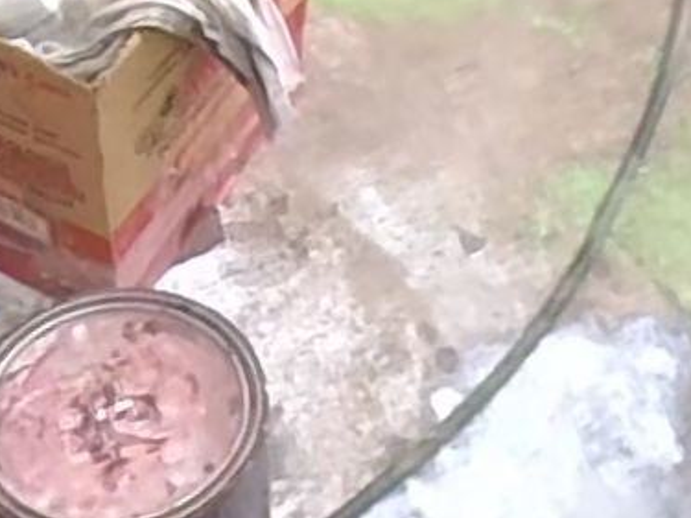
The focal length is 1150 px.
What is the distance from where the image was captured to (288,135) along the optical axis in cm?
101.6

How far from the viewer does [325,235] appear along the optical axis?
95.5 cm

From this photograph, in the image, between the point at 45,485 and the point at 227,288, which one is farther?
the point at 227,288

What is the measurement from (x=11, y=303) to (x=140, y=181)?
17.0 centimetres

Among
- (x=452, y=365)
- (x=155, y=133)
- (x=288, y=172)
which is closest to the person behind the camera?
(x=155, y=133)

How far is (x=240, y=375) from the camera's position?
0.622 meters

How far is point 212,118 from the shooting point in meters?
0.894

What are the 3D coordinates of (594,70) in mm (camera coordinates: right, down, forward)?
(229, -175, 1098)

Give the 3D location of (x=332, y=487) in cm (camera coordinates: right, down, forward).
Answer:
(-1.0, 15.9, 81.0)

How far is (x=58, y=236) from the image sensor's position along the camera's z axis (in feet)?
2.689

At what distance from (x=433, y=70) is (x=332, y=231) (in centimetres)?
21.6

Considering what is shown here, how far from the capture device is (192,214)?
916 millimetres

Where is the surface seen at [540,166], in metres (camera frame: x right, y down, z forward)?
(0.168, -0.080, 1.025)

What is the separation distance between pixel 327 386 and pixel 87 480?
303 millimetres

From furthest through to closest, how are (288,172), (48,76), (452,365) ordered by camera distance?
(288,172) → (452,365) → (48,76)

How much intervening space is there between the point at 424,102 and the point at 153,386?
51.4 cm

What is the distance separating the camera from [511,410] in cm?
86.3

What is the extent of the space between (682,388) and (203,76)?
41.9 cm

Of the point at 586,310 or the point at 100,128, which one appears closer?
the point at 100,128

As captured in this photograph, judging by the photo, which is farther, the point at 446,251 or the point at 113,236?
the point at 446,251

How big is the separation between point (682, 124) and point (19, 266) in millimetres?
588

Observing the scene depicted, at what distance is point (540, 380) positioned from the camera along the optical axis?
0.878 metres

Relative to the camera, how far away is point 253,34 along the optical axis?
0.760 meters
